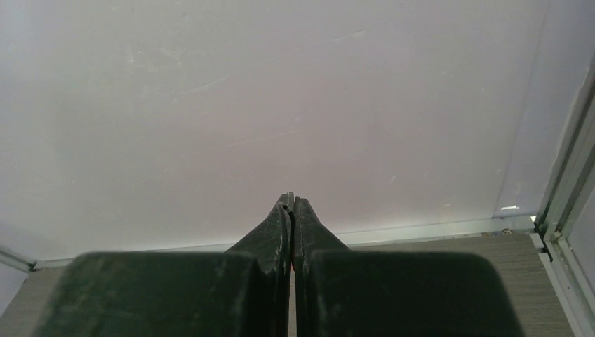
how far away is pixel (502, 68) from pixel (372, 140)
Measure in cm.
about 14.4 cm
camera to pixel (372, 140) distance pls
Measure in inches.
about 14.3 in
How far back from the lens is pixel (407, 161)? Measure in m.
about 0.381 m
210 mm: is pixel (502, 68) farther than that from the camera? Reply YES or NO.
YES
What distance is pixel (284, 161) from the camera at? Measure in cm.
about 40.6 cm
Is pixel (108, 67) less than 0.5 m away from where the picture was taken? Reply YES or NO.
YES
